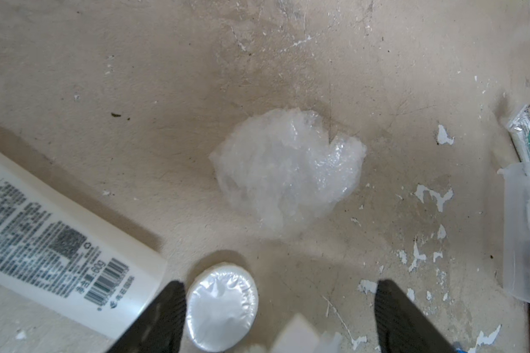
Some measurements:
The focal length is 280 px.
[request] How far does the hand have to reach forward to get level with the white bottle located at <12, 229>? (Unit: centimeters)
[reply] Around 3.1 cm to go.
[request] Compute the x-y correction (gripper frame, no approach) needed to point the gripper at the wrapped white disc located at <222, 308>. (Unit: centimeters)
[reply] Go 4.0 cm left and 8.5 cm down.
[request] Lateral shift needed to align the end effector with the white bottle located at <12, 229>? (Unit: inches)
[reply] Just about 4.6 in left.
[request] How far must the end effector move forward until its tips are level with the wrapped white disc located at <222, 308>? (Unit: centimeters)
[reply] 5.3 cm.
